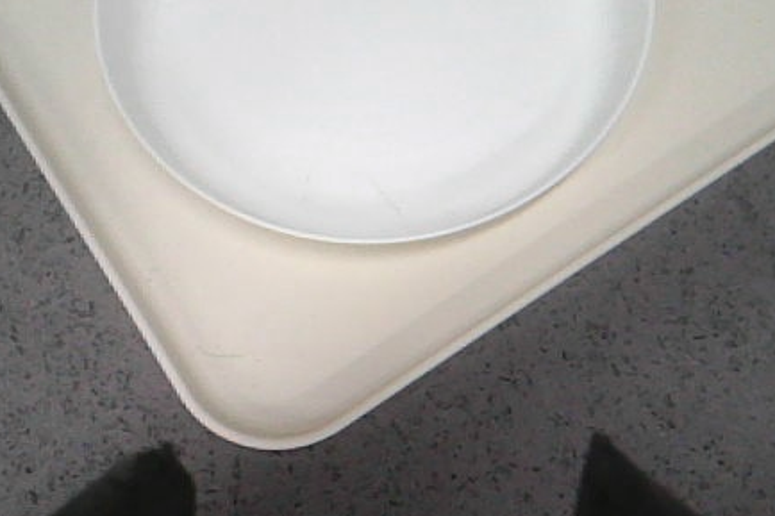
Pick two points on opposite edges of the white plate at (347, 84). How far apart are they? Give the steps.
Actual size ≈ 17.3 cm
Opposite edges: (109, 85), (633, 85)
Apparent size = 633 − 109 = 524 px
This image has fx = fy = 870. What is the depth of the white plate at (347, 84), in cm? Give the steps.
Distance from the camera = focal length × actual size / apparent size = 870 × 17.3 / 524 = 28.7 cm
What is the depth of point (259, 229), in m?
0.290
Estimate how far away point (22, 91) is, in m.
0.308
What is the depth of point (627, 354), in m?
0.273
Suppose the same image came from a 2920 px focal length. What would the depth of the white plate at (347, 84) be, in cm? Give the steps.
Distance from the camera = focal length × actual size / apparent size = 2920 × 17.3 / 524 = 96.4 cm
